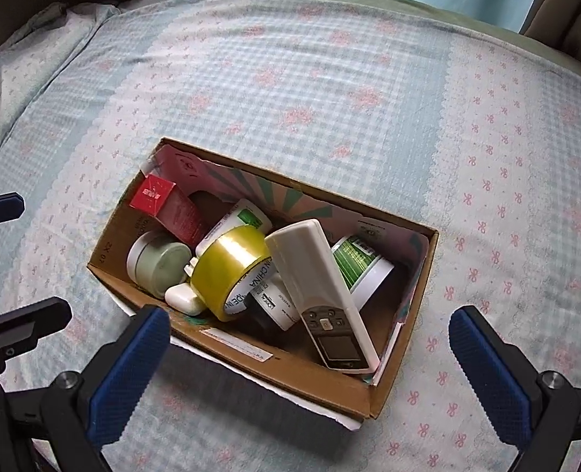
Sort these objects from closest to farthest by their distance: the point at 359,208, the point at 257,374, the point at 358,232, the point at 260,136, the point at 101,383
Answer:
the point at 101,383
the point at 257,374
the point at 359,208
the point at 358,232
the point at 260,136

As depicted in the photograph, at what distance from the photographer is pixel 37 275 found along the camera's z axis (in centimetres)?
42.7

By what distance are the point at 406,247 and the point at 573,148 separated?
36.3cm

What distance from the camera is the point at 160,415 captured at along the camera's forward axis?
325 mm

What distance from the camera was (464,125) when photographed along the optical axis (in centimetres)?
40.8

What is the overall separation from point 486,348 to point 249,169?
282 mm

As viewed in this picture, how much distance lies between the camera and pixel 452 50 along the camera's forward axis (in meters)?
0.465

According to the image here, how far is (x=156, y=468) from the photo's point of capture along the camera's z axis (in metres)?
0.298

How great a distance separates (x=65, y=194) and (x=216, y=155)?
13.92 inches

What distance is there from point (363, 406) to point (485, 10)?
37.91 inches

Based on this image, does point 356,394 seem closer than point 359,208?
Yes

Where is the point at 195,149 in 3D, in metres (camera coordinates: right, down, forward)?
(-0.104, -0.093, 0.342)

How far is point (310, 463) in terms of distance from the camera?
0.945 feet

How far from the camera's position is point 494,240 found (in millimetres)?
343

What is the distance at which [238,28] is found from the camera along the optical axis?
1.868 ft

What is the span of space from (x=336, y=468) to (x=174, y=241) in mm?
303

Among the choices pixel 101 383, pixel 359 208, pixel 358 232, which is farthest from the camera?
pixel 358 232

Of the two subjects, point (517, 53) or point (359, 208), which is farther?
point (517, 53)

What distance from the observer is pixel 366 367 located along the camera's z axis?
28.4 centimetres

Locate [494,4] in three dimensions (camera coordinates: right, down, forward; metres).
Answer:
(0.539, -0.613, 0.592)

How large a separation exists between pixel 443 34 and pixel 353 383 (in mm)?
592

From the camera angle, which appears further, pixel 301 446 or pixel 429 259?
pixel 301 446

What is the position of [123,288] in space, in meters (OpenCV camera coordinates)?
(-0.169, 0.054, 0.301)
